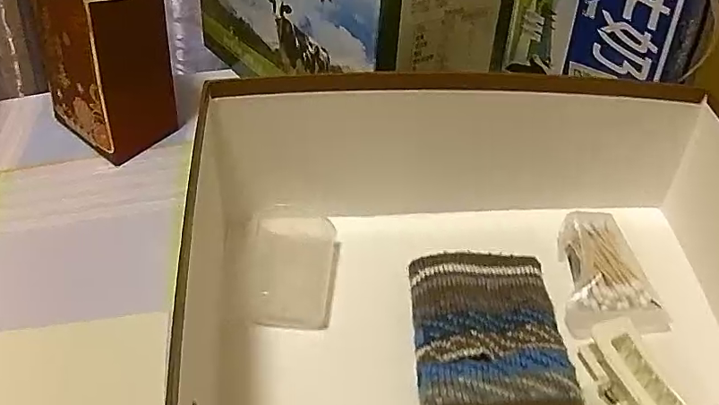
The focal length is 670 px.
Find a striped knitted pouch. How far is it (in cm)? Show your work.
Location: (491, 357)
Edges: (415, 350), (560, 337)
Size in pixels = √((560 − 415)² + (350 − 337)²) = 146 px
Physical size ≈ 8.6 cm
Distance from the camera = focal length × physical size ÷ size in pixels = 670 × 8.6 ÷ 146 = 39.5 cm
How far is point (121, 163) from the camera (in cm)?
49.9
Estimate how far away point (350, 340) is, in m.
0.40
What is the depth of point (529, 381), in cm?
36.3
